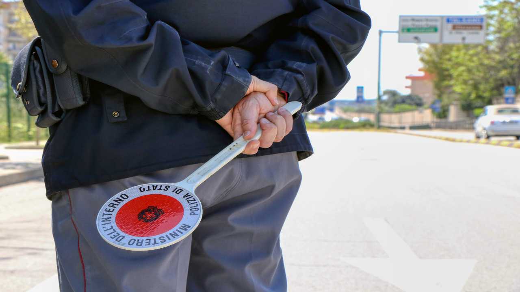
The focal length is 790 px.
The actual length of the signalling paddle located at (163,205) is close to 34 cm.
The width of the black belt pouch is 9 cm.
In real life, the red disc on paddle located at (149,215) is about 10 cm long.
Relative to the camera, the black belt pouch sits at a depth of 125 cm.
